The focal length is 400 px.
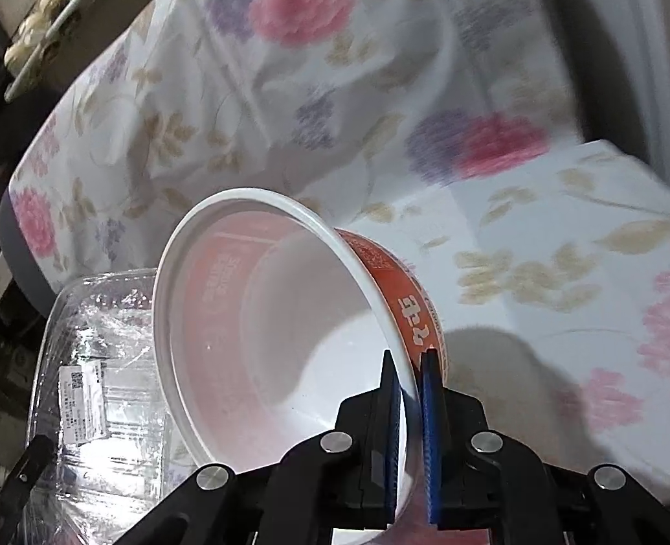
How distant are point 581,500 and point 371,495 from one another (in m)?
0.040

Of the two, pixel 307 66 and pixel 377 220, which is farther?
pixel 377 220

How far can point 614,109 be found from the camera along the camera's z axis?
43.5 centimetres

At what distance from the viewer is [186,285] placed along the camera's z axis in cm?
17.2

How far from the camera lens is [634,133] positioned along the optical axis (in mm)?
420

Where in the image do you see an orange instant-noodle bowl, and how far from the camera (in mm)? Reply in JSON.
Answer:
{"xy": [274, 329], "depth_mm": 176}

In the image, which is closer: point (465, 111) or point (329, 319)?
point (329, 319)

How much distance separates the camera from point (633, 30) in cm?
29.6

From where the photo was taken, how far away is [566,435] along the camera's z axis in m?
0.165

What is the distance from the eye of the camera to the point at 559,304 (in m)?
0.219

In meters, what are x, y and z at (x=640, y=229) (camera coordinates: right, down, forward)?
(0.199, -0.028, 0.206)

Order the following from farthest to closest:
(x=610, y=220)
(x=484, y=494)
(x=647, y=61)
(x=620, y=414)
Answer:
(x=647, y=61) > (x=610, y=220) > (x=620, y=414) > (x=484, y=494)

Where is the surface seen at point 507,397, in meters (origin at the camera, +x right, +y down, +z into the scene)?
(0.095, 0.072, 0.203)

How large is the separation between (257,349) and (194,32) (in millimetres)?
345

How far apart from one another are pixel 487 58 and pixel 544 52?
5.8 cm

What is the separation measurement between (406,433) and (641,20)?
1.547ft

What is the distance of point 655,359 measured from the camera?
0.154 metres

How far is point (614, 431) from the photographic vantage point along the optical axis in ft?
0.490
